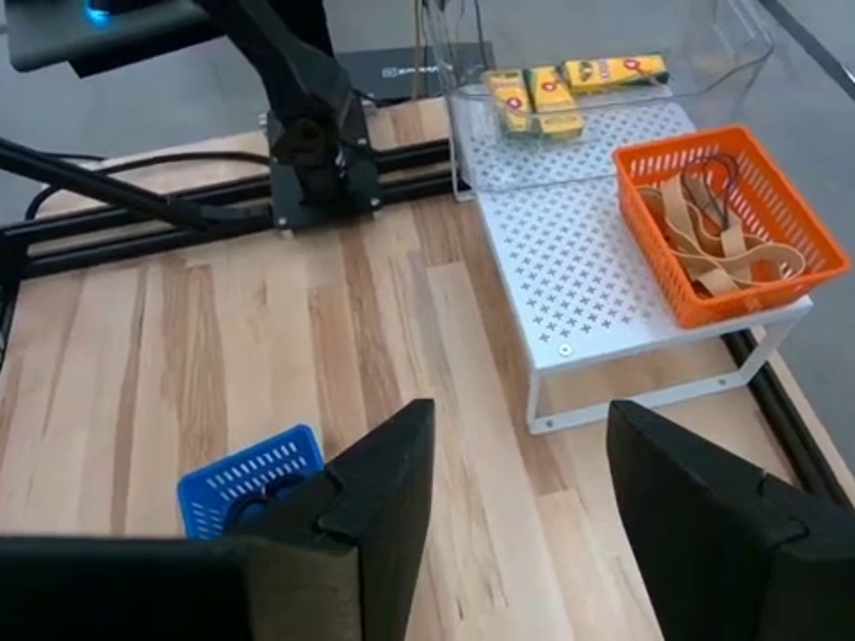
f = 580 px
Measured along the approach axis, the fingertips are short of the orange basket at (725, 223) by 37.1 cm.
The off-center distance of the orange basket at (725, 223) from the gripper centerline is 19.7 cm right.
